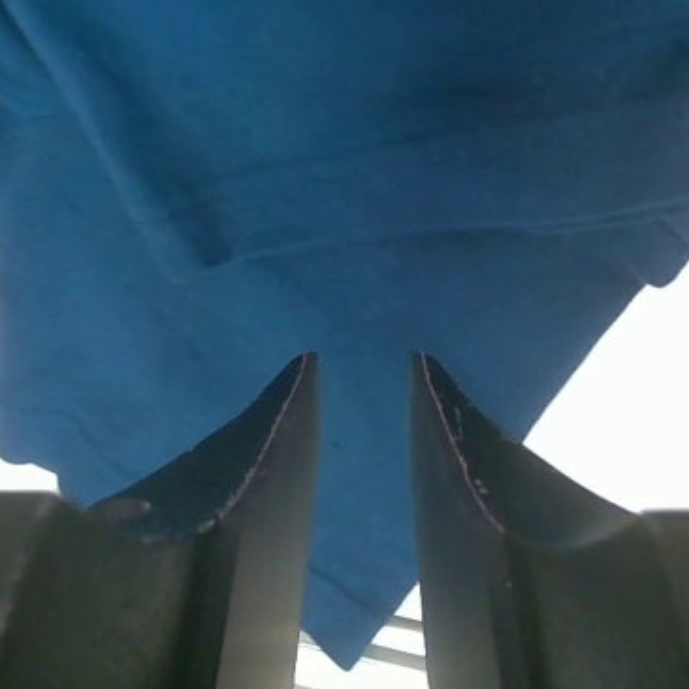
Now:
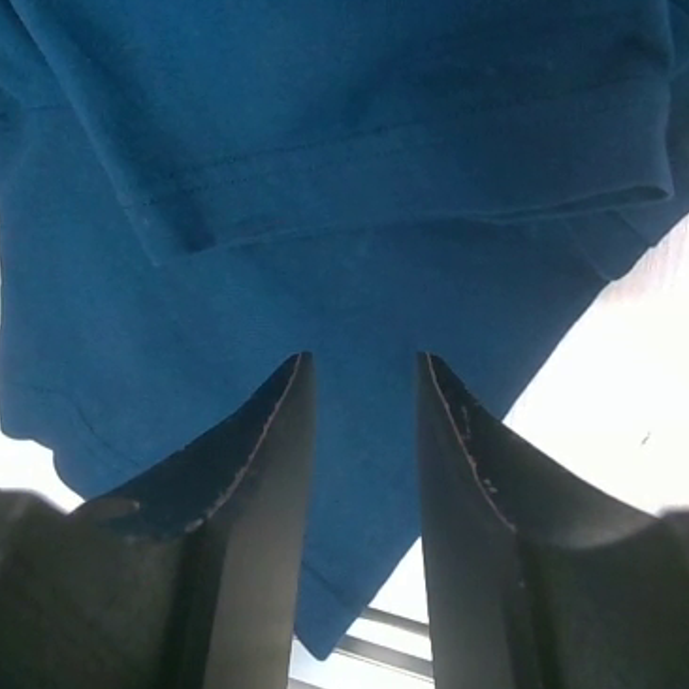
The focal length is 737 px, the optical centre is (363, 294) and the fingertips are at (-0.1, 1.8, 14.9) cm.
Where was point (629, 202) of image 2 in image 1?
[680, 212]
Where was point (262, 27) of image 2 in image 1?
[292, 33]
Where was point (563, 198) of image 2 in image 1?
[612, 210]
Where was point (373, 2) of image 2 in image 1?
[419, 9]
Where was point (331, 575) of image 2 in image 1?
[353, 584]
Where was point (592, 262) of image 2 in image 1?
[631, 268]
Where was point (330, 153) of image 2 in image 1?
[359, 163]
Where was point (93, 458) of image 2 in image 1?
[100, 481]
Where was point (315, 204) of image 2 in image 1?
[341, 214]
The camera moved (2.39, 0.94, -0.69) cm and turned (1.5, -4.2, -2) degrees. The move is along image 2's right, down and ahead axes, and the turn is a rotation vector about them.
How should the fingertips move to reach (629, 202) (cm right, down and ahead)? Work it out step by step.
In image 1: (680, 212)
Lens distortion: small
With the camera's turn undone = (680, 212) rotated by (-1.5, 4.2, 2) degrees = (748, 241)
Shift in x = 748 - 629 = 119 px
Pixels from centre = 748 - 363 = 385 px
Depth = (focal length * move right - pixels from centre * move ahead) / shift = (737 * 2.39 - 385 * (-0.69)) / 119 = (1761.43 - (-265.65)) / 119 = 2027.08 / 119 = 17.0 cm
Right of the camera = (x - centre x) * depth / focal length = (629 - 363) * 17.0 / 737 = 6.1 cm
Down from the camera = (y - centre y) * depth / focal length = (202 - 294) * 17.0 / 737 = -2.1 cm
Offset = (right, down, depth) - fingertips = (6.1, -2.1, 17.0) - (-0.1, 1.8, 14.9) = (6.2, -3.9, 2.1) cm
Is that point where the fingertips would close? no
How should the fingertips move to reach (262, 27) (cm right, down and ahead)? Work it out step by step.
In image 1: (292, 33)
Lens distortion: small
With the camera's turn undone = (292, 33) rotated by (-1.5, 4.2, 2) degrees = (355, 54)
Shift in x = 355 - 262 = 93 px
Pixels from centre = 355 - 363 = -8 px
Depth = (focal length * move right - pixels from centre * move ahead) / shift = (737 * 2.39 - (-8) * (-0.69)) / 93 = (1761.43 - 5.52) / 93 = 1755.91 / 93 = 18.9 cm
Right of the camera = (x - centre x) * depth / focal length = (262 - 363) * 18.9 / 737 = -2.6 cm
Down from the camera = (y - centre y) * depth / focal length = (27 - 294) * 18.9 / 737 = -6.8 cm
Offset = (right, down, depth) - fingertips = (-2.6, -6.8, 18.9) - (-0.1, 1.8, 14.9) = (-2.5, -8.6, 4.0) cm
Is that point where the fingertips would close? no
